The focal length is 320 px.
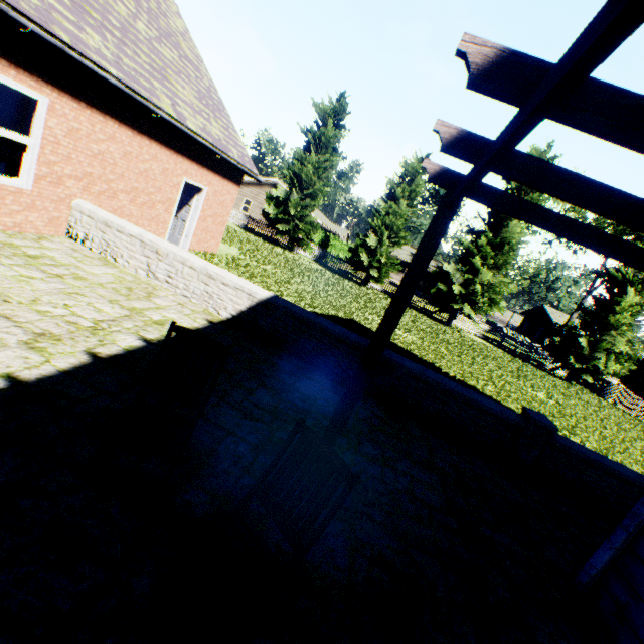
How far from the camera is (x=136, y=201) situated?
8133mm

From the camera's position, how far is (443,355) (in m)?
12.6

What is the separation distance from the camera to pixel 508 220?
73.3ft

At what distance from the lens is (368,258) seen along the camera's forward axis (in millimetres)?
25000

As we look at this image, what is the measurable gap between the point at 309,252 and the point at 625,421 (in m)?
23.8

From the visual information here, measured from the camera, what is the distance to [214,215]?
1157cm

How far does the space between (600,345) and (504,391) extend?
16.3 metres

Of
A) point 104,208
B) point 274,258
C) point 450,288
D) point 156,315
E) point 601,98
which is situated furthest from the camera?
point 450,288

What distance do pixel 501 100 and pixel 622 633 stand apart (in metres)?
4.55

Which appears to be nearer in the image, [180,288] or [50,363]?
[50,363]

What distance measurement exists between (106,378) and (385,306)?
17.1 meters

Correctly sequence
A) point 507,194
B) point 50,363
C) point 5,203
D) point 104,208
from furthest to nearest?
1. point 104,208
2. point 5,203
3. point 50,363
4. point 507,194

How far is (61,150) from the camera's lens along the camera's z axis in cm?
604

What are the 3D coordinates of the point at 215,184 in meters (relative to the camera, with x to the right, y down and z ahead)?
(-3.56, -4.61, 10.80)

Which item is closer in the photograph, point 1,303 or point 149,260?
point 1,303

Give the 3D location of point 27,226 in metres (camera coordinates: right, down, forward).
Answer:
(-5.57, -1.80, 6.09)

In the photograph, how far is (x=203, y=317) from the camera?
5.96 meters

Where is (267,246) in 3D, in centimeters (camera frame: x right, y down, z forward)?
(-386, -534, 2264)

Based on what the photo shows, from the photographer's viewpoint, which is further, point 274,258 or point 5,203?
point 274,258

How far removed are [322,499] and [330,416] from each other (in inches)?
108

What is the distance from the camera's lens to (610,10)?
2.43 feet

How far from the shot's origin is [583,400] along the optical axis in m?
17.7

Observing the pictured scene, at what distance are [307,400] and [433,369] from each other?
619 cm
